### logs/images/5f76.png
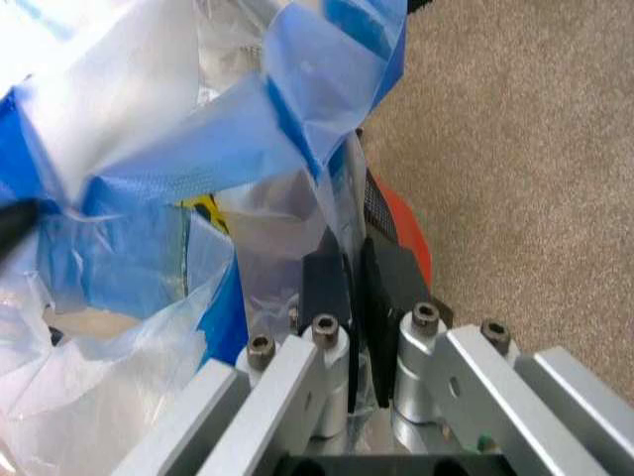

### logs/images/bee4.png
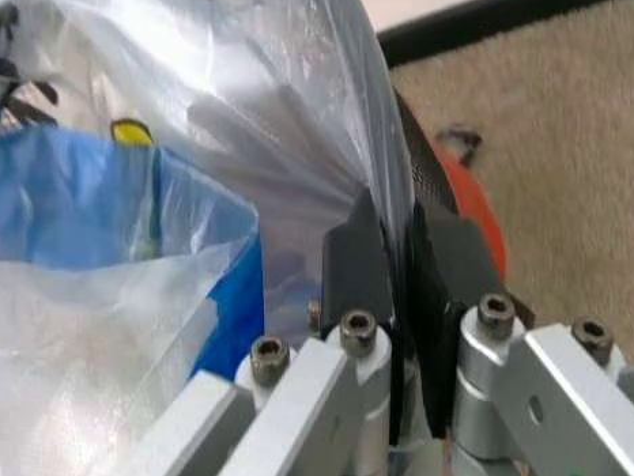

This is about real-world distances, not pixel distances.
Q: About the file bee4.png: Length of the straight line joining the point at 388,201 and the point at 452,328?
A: Around 36 mm.
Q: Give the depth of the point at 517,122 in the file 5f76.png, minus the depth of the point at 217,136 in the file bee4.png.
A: 218 mm.
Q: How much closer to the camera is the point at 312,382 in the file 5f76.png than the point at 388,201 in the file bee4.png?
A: 45 mm.
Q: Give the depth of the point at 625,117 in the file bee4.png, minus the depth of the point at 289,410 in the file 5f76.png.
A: 371 mm.
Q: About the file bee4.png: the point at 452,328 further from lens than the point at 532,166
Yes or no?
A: No.
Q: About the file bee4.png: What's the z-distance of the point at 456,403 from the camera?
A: Around 93 mm.
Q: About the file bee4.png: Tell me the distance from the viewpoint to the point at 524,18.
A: Around 514 mm.
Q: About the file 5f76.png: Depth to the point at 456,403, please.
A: Around 72 mm.
